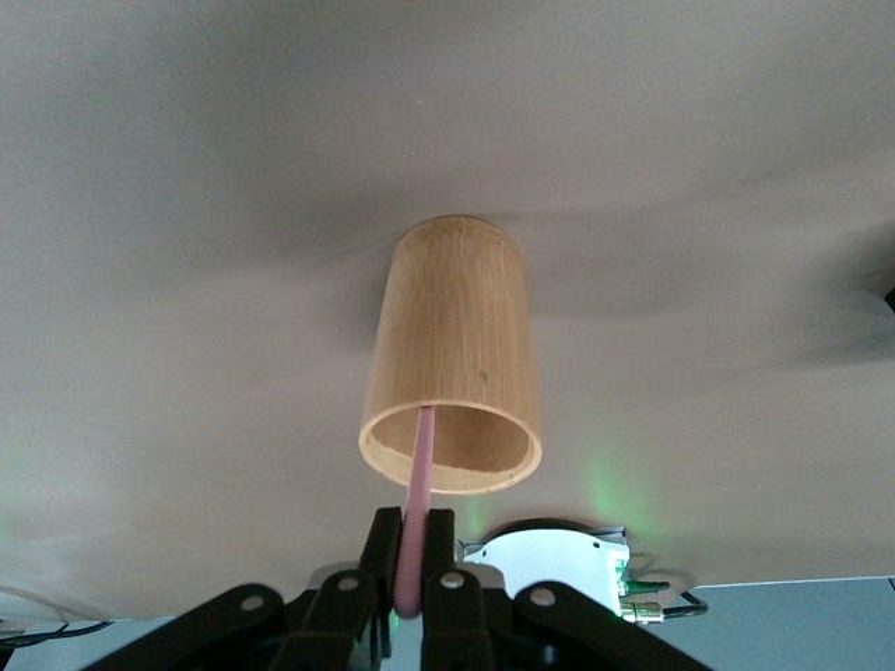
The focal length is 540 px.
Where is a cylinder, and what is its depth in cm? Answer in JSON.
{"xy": [455, 332], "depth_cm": 24.4}
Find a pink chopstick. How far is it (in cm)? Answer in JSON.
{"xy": [409, 576], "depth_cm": 13.1}
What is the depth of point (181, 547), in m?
0.676
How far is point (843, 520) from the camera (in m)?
0.562
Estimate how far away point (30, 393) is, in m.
0.441
